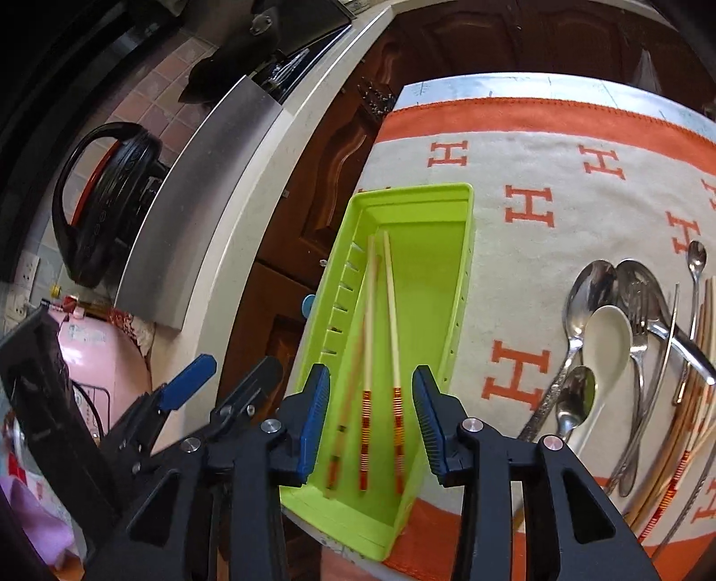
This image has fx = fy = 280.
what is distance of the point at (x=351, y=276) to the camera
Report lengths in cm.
25.5 cm
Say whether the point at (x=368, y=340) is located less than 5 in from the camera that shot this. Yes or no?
No
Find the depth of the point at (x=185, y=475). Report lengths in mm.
50 mm
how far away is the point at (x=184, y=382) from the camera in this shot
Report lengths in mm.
162 mm
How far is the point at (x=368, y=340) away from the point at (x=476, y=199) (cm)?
16.8 cm
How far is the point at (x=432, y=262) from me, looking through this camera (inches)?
9.4 in
